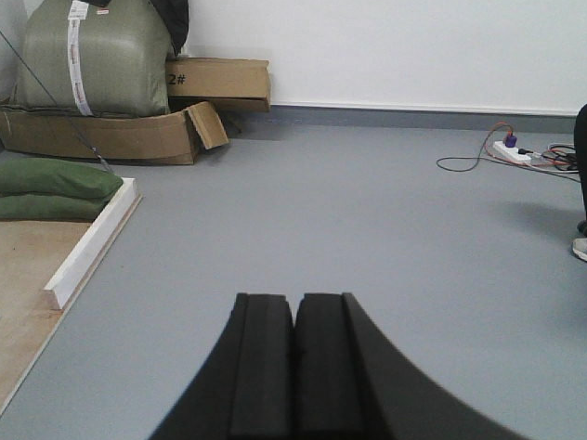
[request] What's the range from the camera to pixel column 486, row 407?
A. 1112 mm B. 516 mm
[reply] A.
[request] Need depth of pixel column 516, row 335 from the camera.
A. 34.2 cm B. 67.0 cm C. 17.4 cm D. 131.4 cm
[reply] D.
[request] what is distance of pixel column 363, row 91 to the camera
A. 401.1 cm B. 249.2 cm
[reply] B.
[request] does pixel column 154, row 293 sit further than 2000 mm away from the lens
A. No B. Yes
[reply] A.
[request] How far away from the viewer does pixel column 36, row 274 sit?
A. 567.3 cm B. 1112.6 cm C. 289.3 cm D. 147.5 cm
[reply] D.
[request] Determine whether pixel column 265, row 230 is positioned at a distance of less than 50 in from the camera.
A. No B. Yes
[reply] A.
